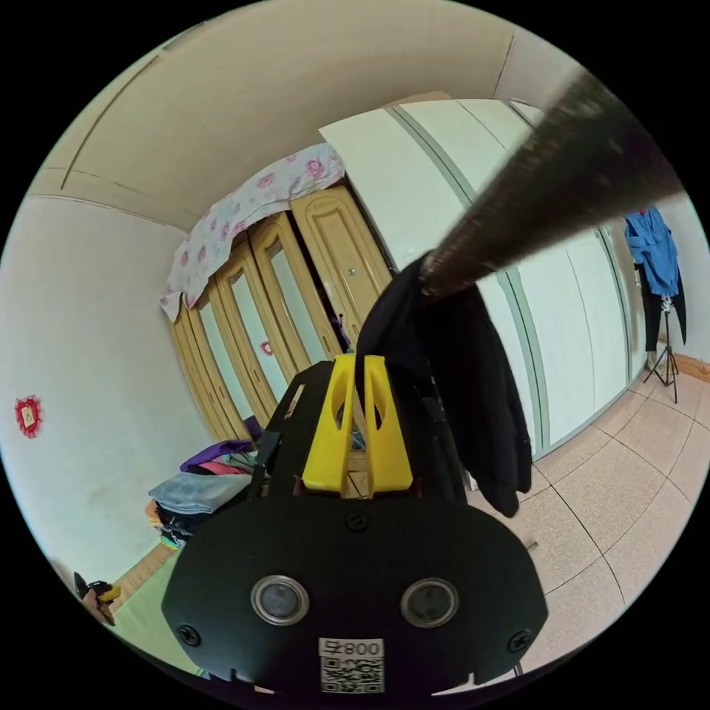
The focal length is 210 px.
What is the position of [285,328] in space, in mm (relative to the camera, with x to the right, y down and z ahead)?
(-410, -171, 1103)

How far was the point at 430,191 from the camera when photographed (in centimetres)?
83.0

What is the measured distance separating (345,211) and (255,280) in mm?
659

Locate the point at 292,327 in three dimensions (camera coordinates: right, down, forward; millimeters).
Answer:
(-364, -176, 1095)

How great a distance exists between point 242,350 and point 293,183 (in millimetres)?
1035

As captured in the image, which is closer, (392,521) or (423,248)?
(392,521)

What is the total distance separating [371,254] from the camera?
3.309ft

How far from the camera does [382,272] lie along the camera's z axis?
1.017 meters

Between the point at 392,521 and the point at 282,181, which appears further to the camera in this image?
the point at 282,181

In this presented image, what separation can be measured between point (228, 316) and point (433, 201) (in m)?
1.366

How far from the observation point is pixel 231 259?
112.0 cm

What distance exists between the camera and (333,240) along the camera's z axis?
98.6cm

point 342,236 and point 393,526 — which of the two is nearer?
point 393,526

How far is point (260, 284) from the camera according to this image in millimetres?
1105

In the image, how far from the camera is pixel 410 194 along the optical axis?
84.9 centimetres

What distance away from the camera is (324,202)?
0.949m

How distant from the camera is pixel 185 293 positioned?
3.756 ft

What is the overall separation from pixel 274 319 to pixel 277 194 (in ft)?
2.361

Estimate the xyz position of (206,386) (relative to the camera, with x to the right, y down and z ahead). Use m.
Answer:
(-1.085, 0.190, 1.243)

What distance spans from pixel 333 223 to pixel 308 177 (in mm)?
340

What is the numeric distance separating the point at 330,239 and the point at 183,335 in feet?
4.110
